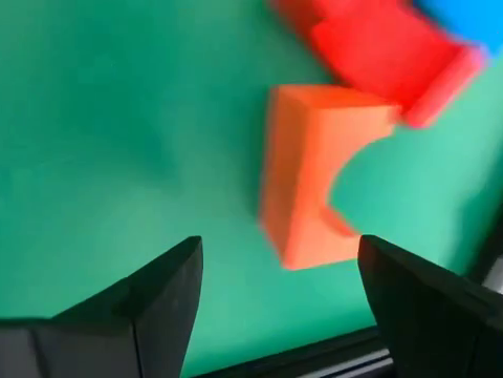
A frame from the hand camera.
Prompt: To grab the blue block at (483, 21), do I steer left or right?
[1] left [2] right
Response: 2

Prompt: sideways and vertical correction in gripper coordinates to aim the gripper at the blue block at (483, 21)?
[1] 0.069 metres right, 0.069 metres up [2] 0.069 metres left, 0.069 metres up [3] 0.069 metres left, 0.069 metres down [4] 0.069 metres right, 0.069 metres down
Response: 1

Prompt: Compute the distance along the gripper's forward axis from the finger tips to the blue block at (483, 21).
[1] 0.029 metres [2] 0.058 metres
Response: 1

